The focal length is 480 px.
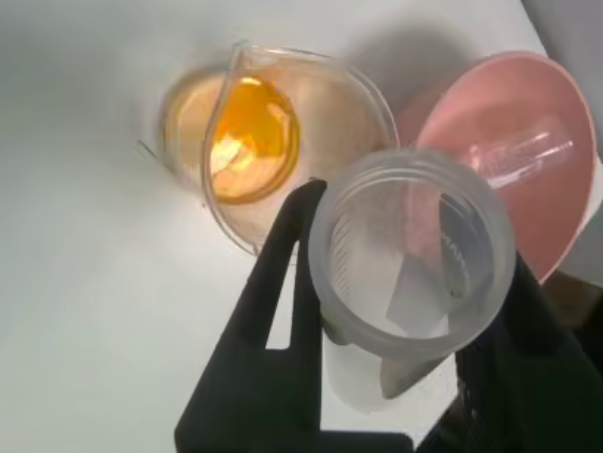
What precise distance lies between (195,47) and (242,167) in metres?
0.067

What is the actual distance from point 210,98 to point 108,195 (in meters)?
0.073

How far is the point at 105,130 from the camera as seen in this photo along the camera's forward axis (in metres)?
0.246

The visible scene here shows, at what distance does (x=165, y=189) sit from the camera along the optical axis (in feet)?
0.868

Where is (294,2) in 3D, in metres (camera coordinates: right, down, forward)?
(-0.004, -0.125, 0.265)

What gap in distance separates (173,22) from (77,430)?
0.746ft

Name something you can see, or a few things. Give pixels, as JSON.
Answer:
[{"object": "emptied test tube", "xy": [413, 270]}]

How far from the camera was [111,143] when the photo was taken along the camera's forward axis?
24.9 cm

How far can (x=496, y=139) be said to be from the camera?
12.43 inches

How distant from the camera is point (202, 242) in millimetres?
280

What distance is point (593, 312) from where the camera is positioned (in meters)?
0.929

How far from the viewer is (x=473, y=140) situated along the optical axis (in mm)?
318

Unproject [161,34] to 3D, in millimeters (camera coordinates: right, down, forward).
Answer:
(-69, -96, 244)

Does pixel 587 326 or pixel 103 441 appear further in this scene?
pixel 587 326

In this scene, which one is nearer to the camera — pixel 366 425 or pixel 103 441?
pixel 103 441

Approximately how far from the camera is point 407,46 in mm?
298

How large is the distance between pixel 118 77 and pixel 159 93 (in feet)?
0.066

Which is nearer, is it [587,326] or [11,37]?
[11,37]
